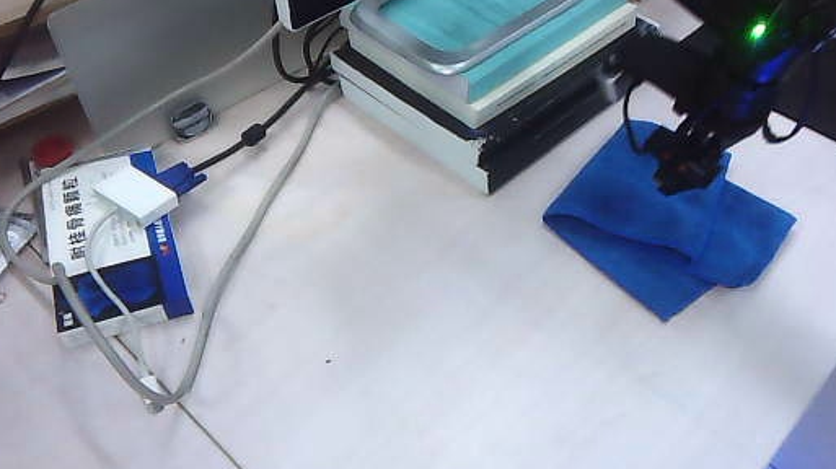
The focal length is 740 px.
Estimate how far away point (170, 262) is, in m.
0.611
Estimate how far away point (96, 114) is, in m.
0.669
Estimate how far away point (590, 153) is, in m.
0.749
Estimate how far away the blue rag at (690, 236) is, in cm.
69.9
